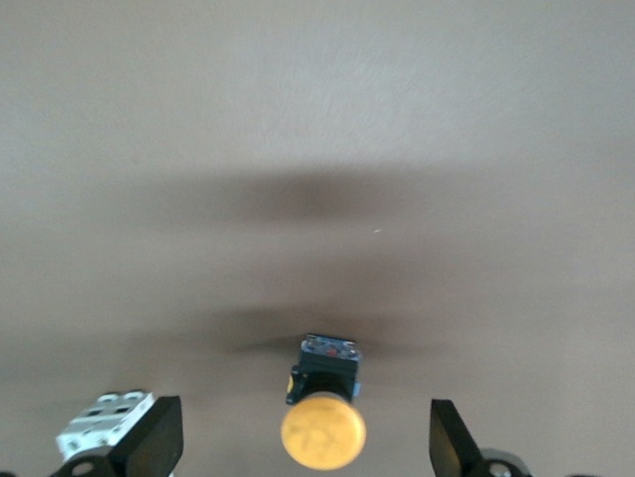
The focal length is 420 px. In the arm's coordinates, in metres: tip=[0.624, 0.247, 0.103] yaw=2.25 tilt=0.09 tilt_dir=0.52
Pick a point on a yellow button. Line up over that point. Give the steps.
Yellow button: pixel (325, 432)
Going straight down, the gripper lands at: (321, 316)
Error right in the image ≈ 0.004 m
Error up in the image ≈ -0.029 m
Image right, in the arm's axes = (cos(yaw), sin(yaw)) = (cos(2.25), sin(2.25)) = (-0.628, 0.778)
Image up, in the arm's axes = (-sin(yaw), cos(yaw)) = (-0.778, -0.628)
Move = error right × image right + error up × image up = 0.004 × (-0.628, 0.778) + (-0.029) × (-0.778, -0.628) = (0.020, 0.021) m
Goal = tip + move = (0.624, 0.247) + (0.020, 0.021) = (0.644, 0.268) m
Distance to move = √(0.020² + 0.021²) = 0.029 m
Lined up before moving (within 0.02 m)? 0.029 ≥ 0.02, so no
